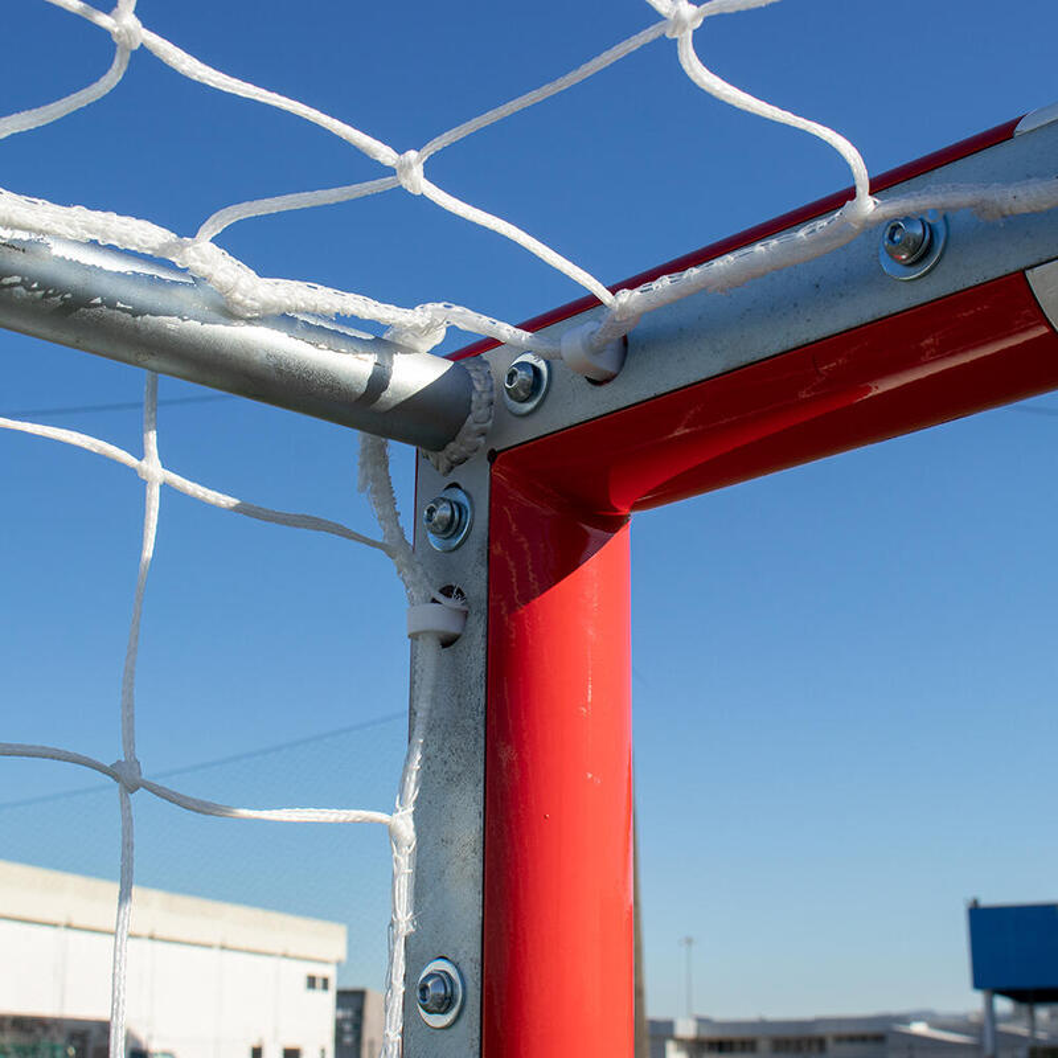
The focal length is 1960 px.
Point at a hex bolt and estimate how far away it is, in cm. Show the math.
Position in the image: (439, 993)
Edge pixels: (438, 1028), (442, 959)
Apparent size = √((442 - 438)² + (1028 - 959)²) = 69 px
True size ≈ 2.3 cm
Depth = focal length × true size / apparent size = 1960 × 2.3 / 69 = 65.3 cm
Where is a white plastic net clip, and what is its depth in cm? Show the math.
Position in the image: (593, 353)
Edge pixels: (562, 337), (620, 368)
Apparent size = √((620 - 562)² + (368 - 337)²) = 66 px
True size ≈ 2.2 cm
Depth = focal length × true size / apparent size = 1960 × 2.2 / 66 = 65.3 cm
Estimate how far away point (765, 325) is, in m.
0.62
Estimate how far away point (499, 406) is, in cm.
70.6
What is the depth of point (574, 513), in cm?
71.8
